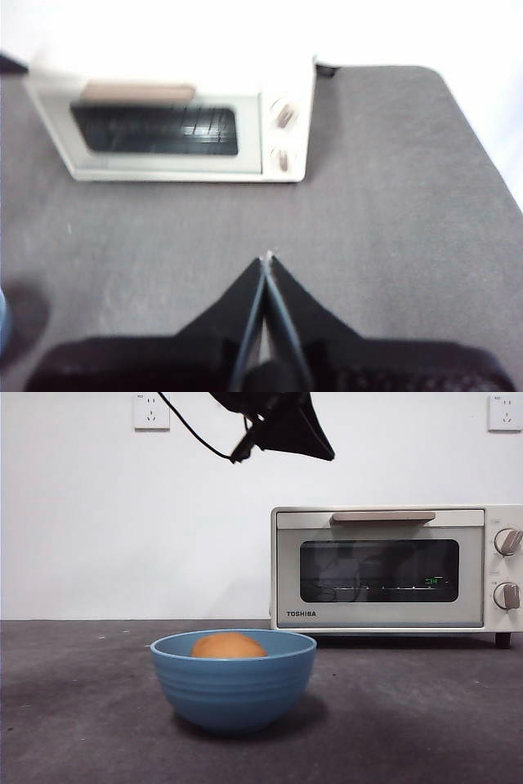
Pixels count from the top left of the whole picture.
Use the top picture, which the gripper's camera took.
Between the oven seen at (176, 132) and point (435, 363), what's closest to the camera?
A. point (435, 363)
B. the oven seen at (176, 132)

A

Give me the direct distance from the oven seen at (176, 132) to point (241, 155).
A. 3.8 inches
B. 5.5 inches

A

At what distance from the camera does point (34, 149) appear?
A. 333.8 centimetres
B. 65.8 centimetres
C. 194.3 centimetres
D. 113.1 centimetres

B

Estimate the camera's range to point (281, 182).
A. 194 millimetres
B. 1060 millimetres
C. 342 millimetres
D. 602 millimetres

D

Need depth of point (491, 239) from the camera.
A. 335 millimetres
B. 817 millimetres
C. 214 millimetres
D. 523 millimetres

D

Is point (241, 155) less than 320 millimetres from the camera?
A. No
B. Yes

A

